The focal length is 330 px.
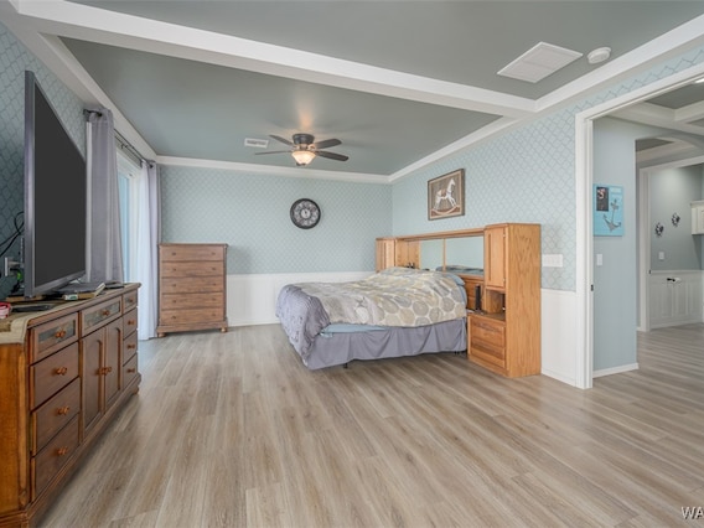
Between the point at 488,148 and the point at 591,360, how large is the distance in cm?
266

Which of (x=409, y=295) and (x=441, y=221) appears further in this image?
(x=441, y=221)

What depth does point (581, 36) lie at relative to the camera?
2290 mm

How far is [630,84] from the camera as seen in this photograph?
2609 mm

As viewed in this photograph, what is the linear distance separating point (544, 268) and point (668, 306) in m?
3.75

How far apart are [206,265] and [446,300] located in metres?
3.50

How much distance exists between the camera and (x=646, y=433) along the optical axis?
2.20 meters

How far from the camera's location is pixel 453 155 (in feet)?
15.6

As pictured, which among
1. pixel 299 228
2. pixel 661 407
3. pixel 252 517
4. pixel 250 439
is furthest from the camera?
pixel 299 228

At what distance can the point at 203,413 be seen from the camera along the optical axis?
2.55 meters

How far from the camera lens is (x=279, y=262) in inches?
233

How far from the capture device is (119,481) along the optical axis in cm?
178

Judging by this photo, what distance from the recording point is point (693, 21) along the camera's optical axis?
212 centimetres

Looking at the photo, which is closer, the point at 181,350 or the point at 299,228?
the point at 181,350

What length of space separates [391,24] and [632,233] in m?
3.24

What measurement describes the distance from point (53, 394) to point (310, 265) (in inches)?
183

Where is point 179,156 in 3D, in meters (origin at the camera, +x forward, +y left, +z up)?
(5.17, 2.70, 1.68)

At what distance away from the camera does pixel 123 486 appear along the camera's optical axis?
1741 millimetres

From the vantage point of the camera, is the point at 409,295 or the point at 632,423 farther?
the point at 409,295

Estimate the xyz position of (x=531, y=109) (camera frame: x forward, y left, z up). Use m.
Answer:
(3.26, -1.78, 1.53)

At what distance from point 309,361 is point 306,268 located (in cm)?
293

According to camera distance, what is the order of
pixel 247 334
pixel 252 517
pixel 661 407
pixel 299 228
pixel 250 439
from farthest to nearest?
pixel 299 228, pixel 247 334, pixel 661 407, pixel 250 439, pixel 252 517

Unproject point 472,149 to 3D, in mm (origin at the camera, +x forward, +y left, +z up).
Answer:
(4436, -1630, 1547)
